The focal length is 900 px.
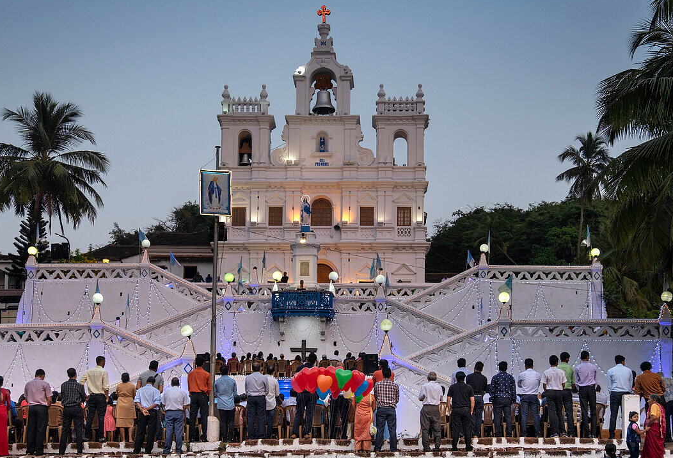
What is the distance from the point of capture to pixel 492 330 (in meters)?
26.8

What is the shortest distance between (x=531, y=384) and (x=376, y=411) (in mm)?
3235

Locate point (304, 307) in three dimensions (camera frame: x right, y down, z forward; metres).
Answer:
(-1.10, 2.69, 30.72)

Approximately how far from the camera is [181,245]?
46476 millimetres

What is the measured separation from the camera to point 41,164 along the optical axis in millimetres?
36848

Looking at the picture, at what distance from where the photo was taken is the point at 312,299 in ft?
102

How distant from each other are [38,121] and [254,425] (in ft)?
82.5

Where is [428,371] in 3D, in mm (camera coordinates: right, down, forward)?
(2529, 3920, 24904)

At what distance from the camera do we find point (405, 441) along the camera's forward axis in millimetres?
16557

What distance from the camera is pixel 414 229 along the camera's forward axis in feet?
137

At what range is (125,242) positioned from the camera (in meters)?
69.0

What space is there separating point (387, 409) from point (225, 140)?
1127 inches

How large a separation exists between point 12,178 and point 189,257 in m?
11.4

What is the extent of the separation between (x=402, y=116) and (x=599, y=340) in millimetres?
18912

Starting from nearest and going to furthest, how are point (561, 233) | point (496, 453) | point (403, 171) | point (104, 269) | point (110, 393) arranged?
point (496, 453) < point (110, 393) < point (104, 269) < point (403, 171) < point (561, 233)

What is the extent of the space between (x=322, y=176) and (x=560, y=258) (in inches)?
645

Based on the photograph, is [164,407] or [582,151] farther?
[582,151]

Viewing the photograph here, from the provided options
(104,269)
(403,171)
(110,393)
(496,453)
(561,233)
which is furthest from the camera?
(561,233)

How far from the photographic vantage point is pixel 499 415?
1723 cm

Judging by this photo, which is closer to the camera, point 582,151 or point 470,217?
point 582,151

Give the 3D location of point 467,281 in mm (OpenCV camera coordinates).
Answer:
(4752, 1908, 32696)

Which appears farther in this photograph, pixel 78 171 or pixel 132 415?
pixel 78 171

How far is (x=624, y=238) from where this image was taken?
2031 cm
